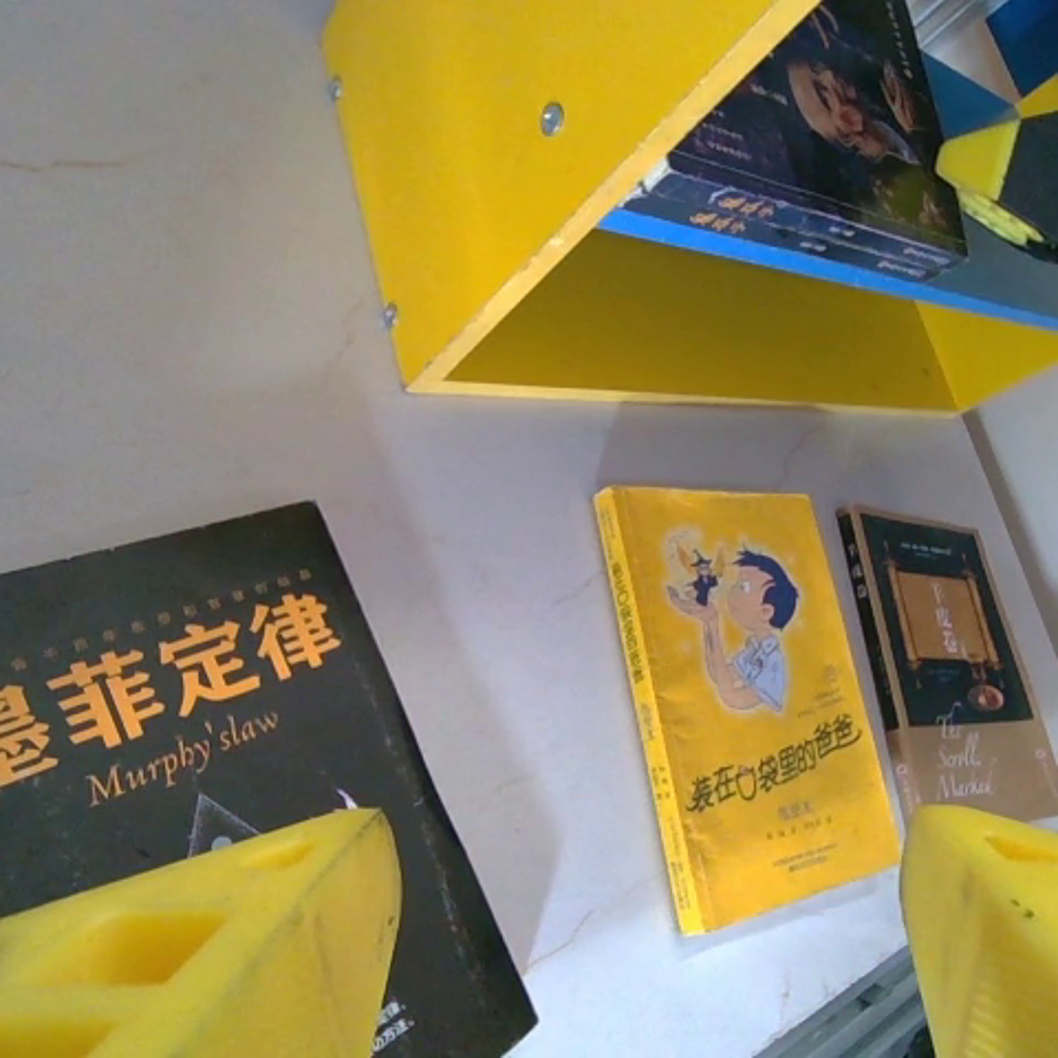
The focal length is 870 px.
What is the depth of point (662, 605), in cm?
42.5
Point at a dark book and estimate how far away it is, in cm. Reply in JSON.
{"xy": [153, 704], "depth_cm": 27.0}
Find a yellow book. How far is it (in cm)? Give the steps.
Position in the image: (754, 728)
Edge pixels: (709, 493), (792, 899)
Apparent size = √((792 − 709)² + (899 − 493)²) = 414 px
Real size ≈ 20.6 cm
Depth = focal length × real size / apparent size = 870 × 20.6 / 414 = 43.3 cm
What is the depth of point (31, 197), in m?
0.317
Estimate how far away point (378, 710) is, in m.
0.313
